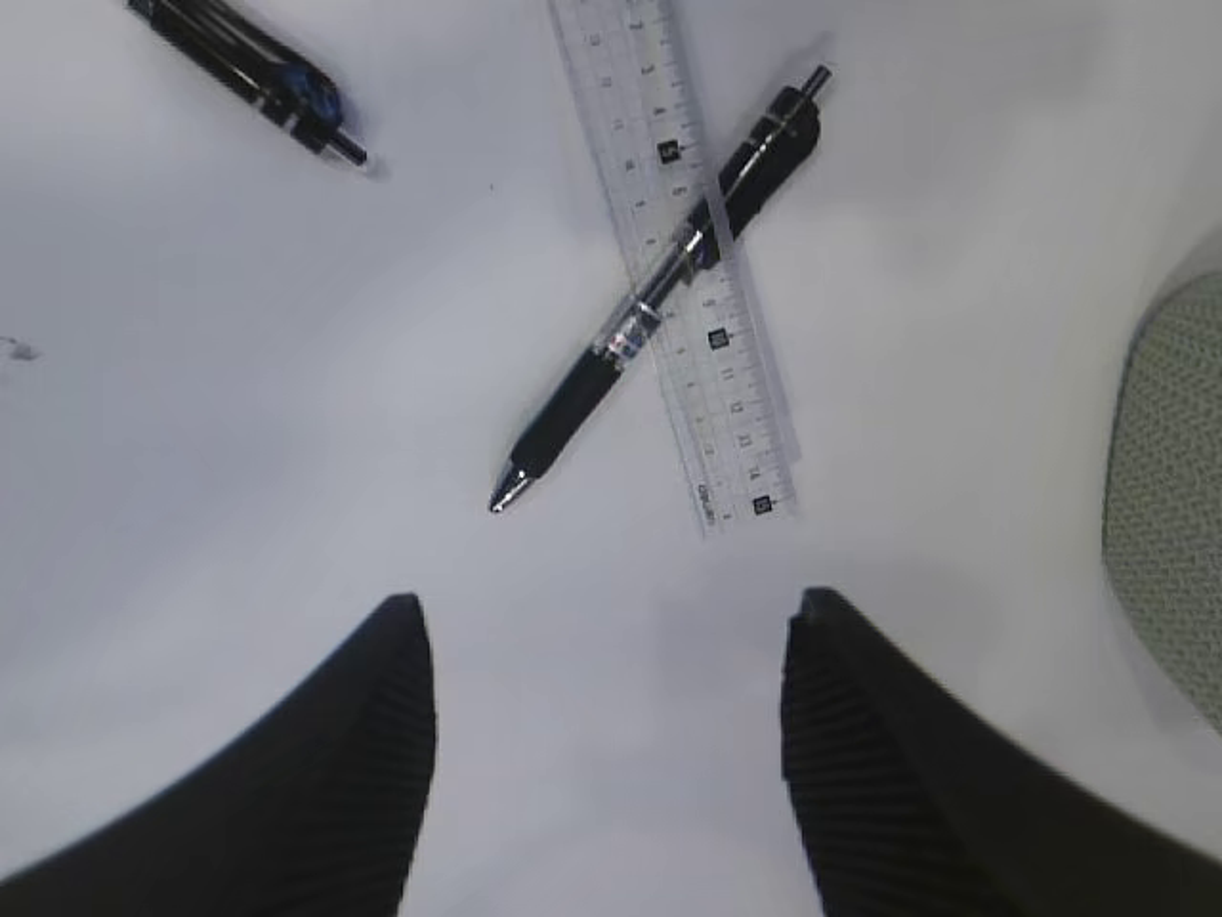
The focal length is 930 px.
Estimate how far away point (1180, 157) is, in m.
0.277
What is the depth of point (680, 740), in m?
0.314
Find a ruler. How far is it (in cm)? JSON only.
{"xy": [621, 46], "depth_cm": 23.4}
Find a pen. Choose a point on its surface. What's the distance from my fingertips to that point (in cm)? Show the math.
Where the fingertips would meet: pixel (605, 618), depth ≈ 12.1 cm
Pen: pixel (264, 71), depth ≈ 21.2 cm
Forward = object depth - fingertip depth = 21.2 - 12.1 = 9.1 cm
Right of the fingertips ≈ -7.8 cm
Down from the fingertips ≈ -10.4 cm
Total distance = sqrt(forward^2 + right^2 + down^2) = sqrt(9.1^2 + (-7.8)^2 + (-10.4)^2) = 15.9 cm
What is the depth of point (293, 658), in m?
0.275
